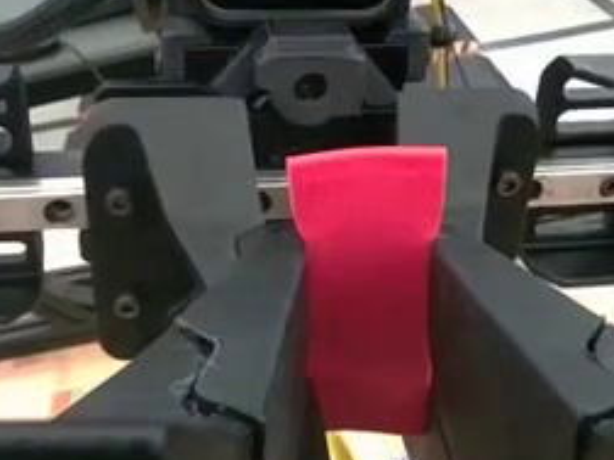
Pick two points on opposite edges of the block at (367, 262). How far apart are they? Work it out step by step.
Actual span: about 3.8 cm
Edges: (367, 147), (367, 429)
Span in the image = 429 - 147 = 282 px
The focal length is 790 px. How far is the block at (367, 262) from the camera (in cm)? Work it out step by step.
Depth = focal length * actual span / span in the image = 790 * 3.8 / 282 = 10.6 cm
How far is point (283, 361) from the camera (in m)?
0.073
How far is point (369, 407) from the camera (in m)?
0.104
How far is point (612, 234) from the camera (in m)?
0.200
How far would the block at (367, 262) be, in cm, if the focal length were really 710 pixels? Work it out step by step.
Depth = focal length * actual span / span in the image = 710 * 3.8 / 282 = 9.6 cm
